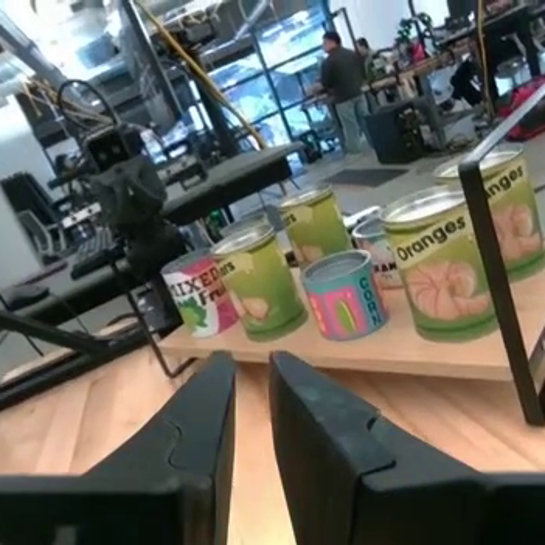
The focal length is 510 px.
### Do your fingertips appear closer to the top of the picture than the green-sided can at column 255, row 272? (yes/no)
No

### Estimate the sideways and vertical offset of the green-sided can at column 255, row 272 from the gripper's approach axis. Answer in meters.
0.033 m right and 0.103 m down

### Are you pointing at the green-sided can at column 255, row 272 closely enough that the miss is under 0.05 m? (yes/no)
No

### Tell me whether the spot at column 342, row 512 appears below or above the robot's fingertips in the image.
Below

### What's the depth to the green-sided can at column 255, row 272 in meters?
0.479 m

